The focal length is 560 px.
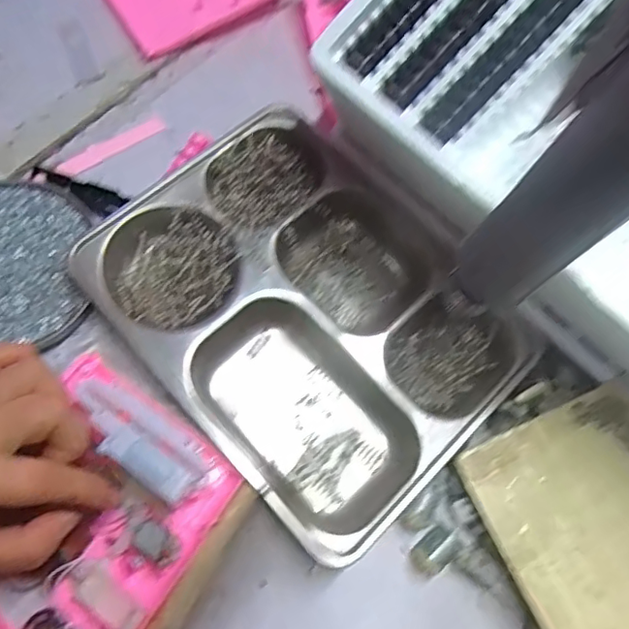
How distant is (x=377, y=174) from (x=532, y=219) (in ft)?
0.740

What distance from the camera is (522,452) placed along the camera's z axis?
14.79 inches

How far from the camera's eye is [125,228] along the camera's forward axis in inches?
15.95

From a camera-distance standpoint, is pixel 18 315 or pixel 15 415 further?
pixel 18 315

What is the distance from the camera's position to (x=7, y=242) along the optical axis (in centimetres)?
39.9

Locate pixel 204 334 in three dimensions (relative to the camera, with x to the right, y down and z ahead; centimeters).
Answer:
(-7.6, 1.4, 38.4)

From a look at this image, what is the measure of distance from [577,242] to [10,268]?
0.370 metres

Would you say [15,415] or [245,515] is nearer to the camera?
[15,415]

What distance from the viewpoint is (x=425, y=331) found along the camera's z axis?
16.26 inches

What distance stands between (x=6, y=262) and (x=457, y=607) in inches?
15.45

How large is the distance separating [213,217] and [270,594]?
0.261m

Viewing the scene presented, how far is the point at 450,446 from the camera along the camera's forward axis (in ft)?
1.230

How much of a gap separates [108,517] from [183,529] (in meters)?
0.046

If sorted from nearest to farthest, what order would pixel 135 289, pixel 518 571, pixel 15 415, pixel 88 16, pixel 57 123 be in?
pixel 15 415
pixel 518 571
pixel 135 289
pixel 57 123
pixel 88 16

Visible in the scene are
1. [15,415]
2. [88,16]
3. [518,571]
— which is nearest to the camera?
[15,415]

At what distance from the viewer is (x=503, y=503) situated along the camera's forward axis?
366mm

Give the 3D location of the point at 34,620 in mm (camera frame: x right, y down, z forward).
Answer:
(-155, 169, 303)

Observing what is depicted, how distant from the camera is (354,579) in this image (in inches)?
14.66

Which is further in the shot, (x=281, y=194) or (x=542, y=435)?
(x=281, y=194)

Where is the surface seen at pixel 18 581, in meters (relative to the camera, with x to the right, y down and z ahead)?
(-0.170, 0.154, 0.313)

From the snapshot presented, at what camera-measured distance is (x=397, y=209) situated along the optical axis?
0.433m

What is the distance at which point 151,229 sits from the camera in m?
0.417

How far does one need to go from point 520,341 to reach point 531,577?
153 millimetres
